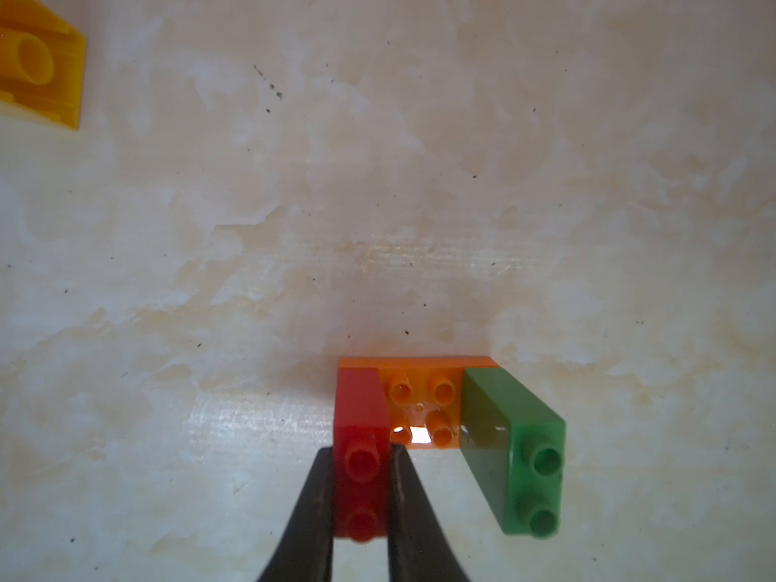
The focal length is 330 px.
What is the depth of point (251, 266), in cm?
13.0
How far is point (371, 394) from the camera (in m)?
0.10
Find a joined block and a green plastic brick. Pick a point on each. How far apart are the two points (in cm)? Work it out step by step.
Joined block: pixel (360, 421), depth ≈ 8.5 cm
Green plastic brick: pixel (511, 443), depth ≈ 9.1 cm
Difference across the image ≈ 4.3 cm
Depth difference = 9.1 - 8.5 = 0.6 cm
Distance = √(difference across the image² + depth difference²) = √(4.3² + 0.6²) = 4.3 cm
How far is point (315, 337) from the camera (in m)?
0.13
